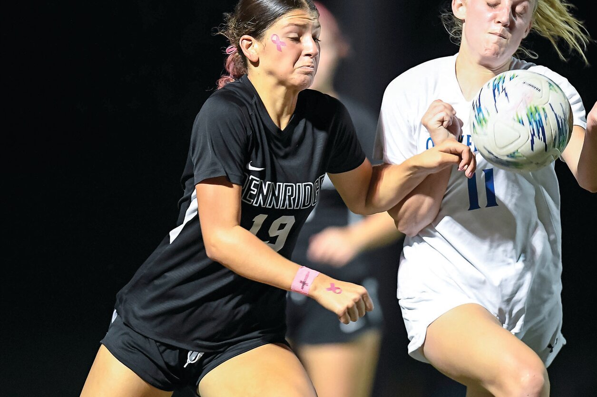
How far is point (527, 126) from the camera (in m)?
14.392
